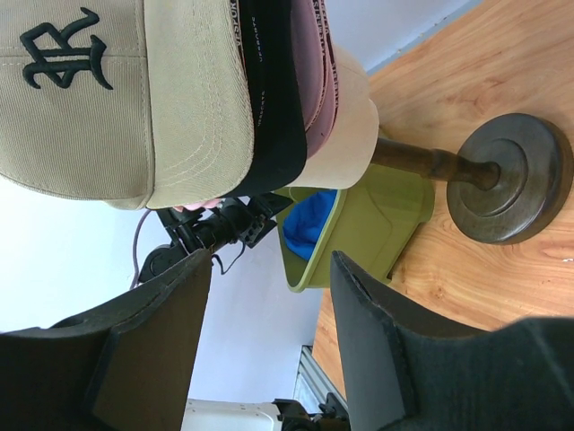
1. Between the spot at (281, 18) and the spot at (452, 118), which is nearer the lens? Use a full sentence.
Comparing the spot at (452, 118) with the spot at (281, 18), the nearer to the camera is the spot at (281, 18).
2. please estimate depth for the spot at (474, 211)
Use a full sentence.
The image puts the spot at (474, 211) at a depth of 42.5 centimeters.
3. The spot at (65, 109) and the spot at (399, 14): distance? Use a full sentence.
The distance separating the spot at (65, 109) and the spot at (399, 14) is roughly 62.1 centimeters.
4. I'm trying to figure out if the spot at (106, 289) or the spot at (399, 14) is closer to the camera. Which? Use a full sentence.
From the camera's viewpoint, the closer of the spot at (106, 289) and the spot at (399, 14) is the spot at (399, 14).
